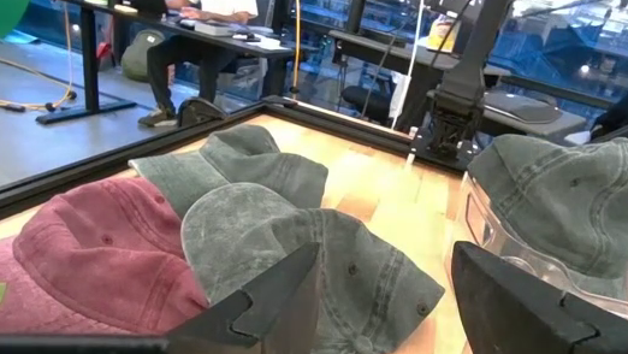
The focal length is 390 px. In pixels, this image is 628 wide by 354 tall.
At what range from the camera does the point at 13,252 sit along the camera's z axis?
25.5cm

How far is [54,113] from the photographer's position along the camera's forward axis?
2.52 m

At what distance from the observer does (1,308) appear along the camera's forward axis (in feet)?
0.74

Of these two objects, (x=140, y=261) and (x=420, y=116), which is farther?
(x=420, y=116)

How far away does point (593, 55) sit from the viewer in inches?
105.22

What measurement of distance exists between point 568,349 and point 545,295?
0.01 meters

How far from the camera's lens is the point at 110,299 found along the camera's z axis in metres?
0.25

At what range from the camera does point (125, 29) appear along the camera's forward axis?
2834 mm

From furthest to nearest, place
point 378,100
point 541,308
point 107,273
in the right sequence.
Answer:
point 378,100 → point 107,273 → point 541,308

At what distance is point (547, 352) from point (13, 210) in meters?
0.45

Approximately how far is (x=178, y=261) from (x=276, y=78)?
75.61 inches

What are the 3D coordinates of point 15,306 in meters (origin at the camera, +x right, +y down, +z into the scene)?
(-0.170, 0.074, 0.230)

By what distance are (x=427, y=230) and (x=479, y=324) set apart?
0.43 meters

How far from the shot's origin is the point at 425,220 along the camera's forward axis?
0.52m

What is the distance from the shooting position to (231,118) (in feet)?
2.31

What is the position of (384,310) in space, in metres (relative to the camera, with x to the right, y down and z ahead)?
(0.056, 0.105, 0.301)

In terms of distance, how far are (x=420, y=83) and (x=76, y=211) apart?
0.84 m

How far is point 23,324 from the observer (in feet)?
0.75

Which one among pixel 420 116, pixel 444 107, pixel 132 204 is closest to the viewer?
pixel 132 204

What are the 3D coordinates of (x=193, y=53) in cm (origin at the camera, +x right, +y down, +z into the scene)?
(-67.6, -69.4, 227.4)

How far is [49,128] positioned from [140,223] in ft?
8.07

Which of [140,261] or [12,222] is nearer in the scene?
[140,261]

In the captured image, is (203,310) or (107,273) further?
(107,273)
